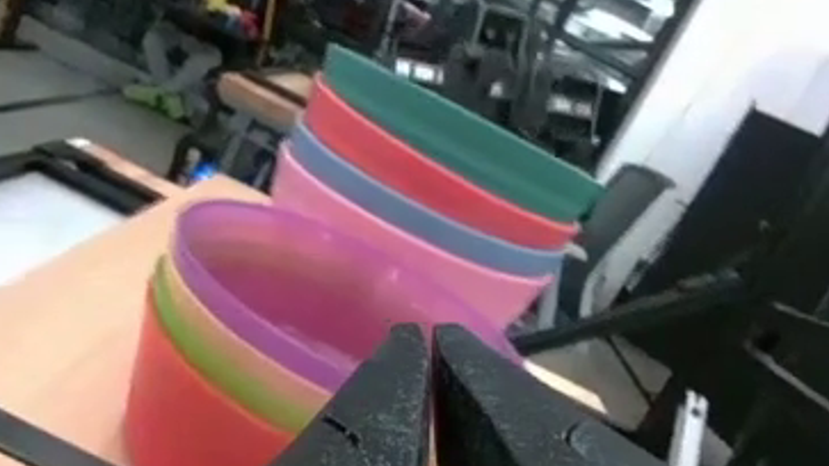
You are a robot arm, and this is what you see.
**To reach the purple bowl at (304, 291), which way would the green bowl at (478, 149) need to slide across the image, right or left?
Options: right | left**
left

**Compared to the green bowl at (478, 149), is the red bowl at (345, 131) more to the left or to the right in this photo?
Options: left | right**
left

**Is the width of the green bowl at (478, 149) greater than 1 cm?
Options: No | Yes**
Yes

